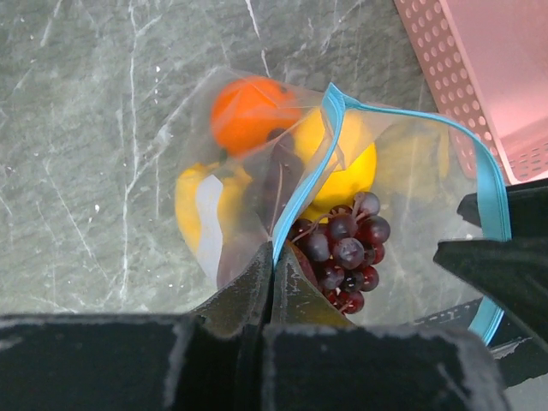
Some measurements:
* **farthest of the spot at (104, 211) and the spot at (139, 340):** The spot at (104, 211)
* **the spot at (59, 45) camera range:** 35 centimeters
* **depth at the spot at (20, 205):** 35 centimeters
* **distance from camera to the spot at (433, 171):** 39 centimeters
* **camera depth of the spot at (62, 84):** 35 centimeters
